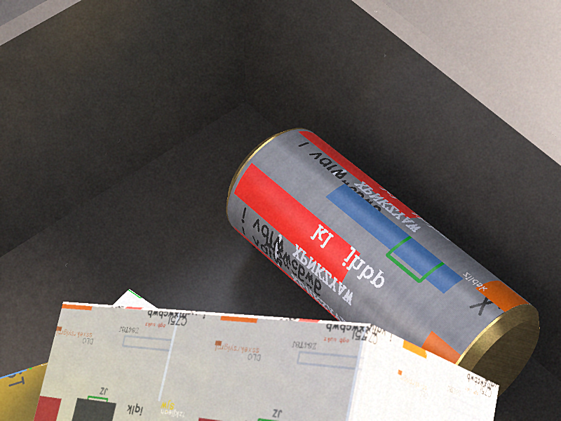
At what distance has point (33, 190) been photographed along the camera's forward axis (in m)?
0.565

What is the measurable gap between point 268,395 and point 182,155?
0.874 ft

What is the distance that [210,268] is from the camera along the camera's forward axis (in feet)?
1.889

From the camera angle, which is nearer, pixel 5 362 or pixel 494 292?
pixel 494 292

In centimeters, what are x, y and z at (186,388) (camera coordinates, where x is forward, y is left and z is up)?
(38.1, 2.7, -5.1)

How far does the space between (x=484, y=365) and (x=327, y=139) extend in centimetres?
14.7

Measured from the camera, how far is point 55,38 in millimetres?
514

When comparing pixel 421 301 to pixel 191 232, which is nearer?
pixel 421 301

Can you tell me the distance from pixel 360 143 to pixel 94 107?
115 mm

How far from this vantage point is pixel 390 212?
0.516m

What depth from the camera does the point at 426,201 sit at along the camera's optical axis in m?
0.549

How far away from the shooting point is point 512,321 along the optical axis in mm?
482

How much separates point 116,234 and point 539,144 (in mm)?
208

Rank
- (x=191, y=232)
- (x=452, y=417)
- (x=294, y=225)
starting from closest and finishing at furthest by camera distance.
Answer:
1. (x=452, y=417)
2. (x=294, y=225)
3. (x=191, y=232)

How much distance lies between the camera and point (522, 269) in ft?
1.697

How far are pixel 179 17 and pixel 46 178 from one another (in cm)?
9.0

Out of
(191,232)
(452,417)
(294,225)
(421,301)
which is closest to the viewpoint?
(452,417)

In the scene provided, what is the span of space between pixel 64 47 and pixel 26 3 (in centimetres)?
17.0

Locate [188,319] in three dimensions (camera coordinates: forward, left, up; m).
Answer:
(0.389, 0.027, -0.032)

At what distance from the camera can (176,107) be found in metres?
0.598

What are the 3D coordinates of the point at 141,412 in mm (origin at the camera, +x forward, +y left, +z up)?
(388, 41, -60)

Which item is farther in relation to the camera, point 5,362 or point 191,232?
point 191,232

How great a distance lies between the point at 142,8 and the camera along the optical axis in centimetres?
53.8
